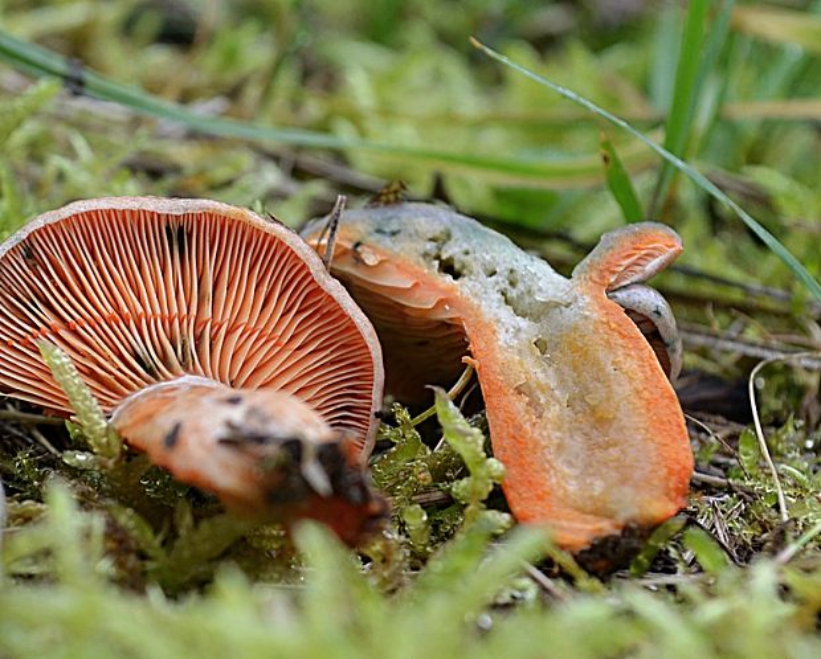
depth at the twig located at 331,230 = 25 centimetres.
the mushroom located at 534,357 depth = 24 centimetres.
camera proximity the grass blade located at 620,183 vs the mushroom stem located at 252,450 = The mushroom stem.
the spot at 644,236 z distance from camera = 24 centimetres.
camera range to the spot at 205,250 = 24 centimetres.
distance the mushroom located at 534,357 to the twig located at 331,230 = 4 centimetres.
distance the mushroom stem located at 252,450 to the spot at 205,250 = 5 centimetres.
